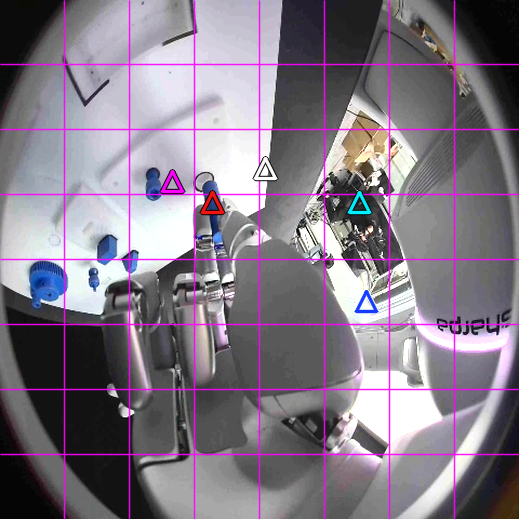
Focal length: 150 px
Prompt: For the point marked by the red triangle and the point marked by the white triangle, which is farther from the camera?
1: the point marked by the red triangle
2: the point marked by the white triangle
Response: 2

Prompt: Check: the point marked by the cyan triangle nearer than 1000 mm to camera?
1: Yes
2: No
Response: 2

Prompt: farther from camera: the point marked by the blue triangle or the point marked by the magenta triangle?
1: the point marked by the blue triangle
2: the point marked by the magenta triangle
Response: 1

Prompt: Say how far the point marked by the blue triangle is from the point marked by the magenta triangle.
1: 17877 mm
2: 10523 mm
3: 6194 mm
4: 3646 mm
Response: 4

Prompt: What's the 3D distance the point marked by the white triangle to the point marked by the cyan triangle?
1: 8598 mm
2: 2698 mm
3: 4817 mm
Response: 2

